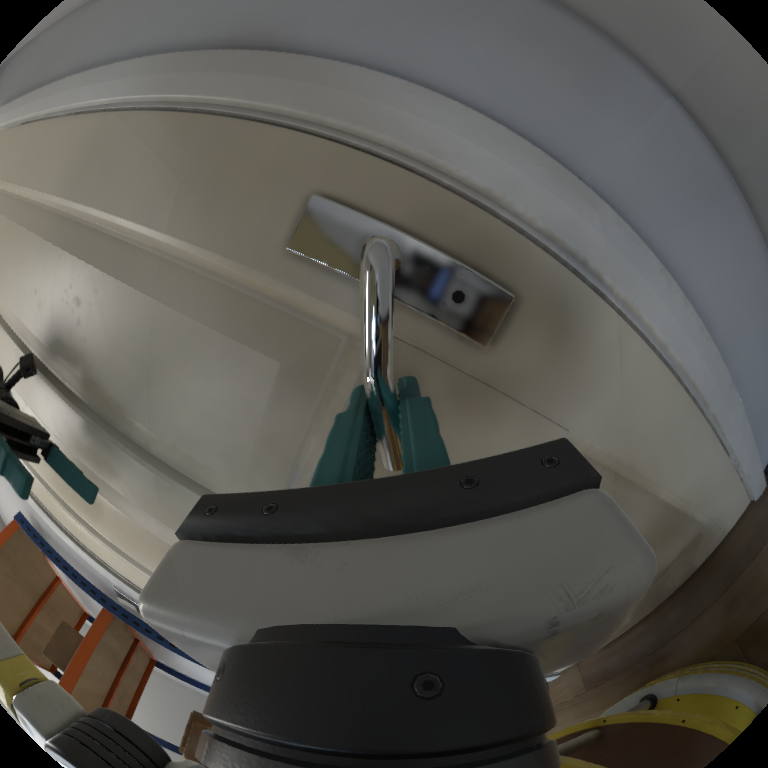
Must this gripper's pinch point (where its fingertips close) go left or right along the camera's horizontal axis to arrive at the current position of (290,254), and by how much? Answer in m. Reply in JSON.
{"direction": "left", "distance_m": 0.064}

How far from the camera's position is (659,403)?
8.27 inches

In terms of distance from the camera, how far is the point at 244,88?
0.400 ft

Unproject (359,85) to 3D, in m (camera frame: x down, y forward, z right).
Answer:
(-0.190, 0.124, -0.016)

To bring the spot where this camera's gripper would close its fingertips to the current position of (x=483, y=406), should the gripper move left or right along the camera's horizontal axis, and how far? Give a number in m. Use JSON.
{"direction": "right", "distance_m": 0.071}

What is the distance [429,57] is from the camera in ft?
0.400

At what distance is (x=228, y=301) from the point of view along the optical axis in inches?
7.89

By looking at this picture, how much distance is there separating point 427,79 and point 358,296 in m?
0.171

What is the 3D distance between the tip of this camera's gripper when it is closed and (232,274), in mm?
144

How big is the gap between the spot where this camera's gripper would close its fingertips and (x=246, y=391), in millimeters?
115

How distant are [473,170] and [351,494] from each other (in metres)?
0.187

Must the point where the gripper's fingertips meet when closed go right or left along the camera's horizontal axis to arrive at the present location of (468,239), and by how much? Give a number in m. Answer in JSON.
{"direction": "right", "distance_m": 0.052}

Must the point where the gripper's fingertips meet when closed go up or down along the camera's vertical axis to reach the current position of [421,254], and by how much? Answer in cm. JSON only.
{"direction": "up", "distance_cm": 8.9}

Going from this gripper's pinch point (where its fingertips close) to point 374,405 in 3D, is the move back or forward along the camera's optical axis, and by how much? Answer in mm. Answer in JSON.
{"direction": "back", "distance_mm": 39}

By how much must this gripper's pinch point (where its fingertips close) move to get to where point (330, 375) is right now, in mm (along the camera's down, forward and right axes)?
(-15, 36, -42)

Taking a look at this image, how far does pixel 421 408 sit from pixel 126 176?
1.022 feet

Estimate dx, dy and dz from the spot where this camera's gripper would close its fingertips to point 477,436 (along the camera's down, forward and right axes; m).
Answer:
(0.032, 0.038, 0.070)

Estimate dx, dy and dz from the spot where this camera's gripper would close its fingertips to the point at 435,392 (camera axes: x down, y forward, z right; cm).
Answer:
(-0.3, 2.6, 3.4)

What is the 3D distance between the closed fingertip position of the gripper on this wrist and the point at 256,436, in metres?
0.123

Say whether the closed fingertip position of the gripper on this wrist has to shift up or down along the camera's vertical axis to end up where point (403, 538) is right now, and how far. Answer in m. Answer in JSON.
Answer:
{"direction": "down", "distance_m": 0.021}
